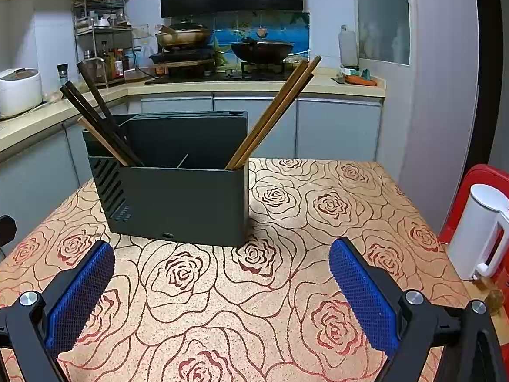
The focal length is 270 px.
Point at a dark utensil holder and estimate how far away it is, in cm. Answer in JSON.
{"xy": [184, 195], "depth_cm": 32.4}
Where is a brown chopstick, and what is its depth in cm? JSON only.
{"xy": [297, 72], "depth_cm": 24.5}
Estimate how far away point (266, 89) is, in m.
1.094
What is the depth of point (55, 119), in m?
0.797
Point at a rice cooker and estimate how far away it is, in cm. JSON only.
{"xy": [12, 91], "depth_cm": 84.6}
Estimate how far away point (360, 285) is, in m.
0.081
